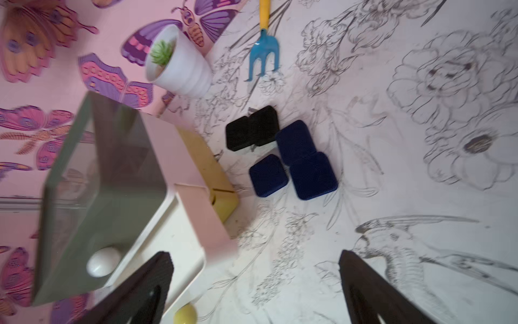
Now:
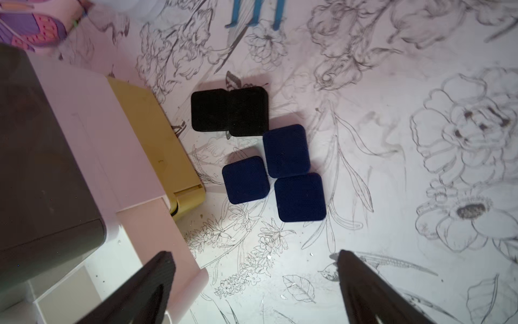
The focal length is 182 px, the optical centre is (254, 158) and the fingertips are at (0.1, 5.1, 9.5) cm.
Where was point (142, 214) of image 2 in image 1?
[191, 194]
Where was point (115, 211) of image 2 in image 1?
[173, 182]
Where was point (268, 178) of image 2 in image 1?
[285, 171]
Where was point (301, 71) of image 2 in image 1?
[297, 90]
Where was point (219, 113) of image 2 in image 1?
[243, 130]
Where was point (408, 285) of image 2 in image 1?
[452, 242]
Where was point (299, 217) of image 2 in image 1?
[315, 191]
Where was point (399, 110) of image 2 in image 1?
[375, 88]
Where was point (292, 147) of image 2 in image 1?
[298, 137]
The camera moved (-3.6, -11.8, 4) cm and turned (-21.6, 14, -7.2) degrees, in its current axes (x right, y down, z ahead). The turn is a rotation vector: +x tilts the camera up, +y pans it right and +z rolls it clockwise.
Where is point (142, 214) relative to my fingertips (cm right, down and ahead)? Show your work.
Match in image 1: (191, 194)
Lens distortion: small
With the camera's turn undone = (191, 194) rotated by (21.6, -14, 7.2) degrees = (134, 112)
Parallax in y = 112 - 214 = -102 px
Pixels from centre = 112 - 158 = -46 px
Depth = (focal length · move down - pixels from centre · move ahead) / parallax = (182 · (-11.8) - (-46) · 4) / (-102) = (-2147.6 - (-184)) / (-102) = -1963.6 / (-102) = 19.3 cm
Right of the camera ≈ -11.9 cm
Down from the camera ≈ 5.5 cm
From the fingertips = (right, down, depth) - fingertips = (-11.9, 5.5, 19.3) - (0.1, 5.1, 9.5) = (-12.0, 0.4, 9.8) cm
Is that point where the fingertips would close? no
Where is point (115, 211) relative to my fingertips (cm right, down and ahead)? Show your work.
Match in image 1: (173, 182)
Lens distortion: small
With the camera's turn undone = (173, 182) rotated by (21.6, -14, 7.2) degrees = (109, 94)
Parallax in y = 94 - 211 = -117 px
Pixels from centre = 94 - 158 = -64 px
Depth = (focal length · move down - pixels from centre · move ahead) / parallax = (182 · (-11.8) - (-64) · 4) / (-117) = (-2147.6 - (-256)) / (-117) = -1891.6 / (-117) = 16.2 cm
Right of the camera ≈ -12.4 cm
Down from the camera ≈ 4.4 cm
From the fingertips = (right, down, depth) - fingertips = (-12.4, 4.4, 16.2) - (0.1, 5.1, 9.5) = (-12.5, -0.7, 6.7) cm
Is that point where the fingertips would close? no
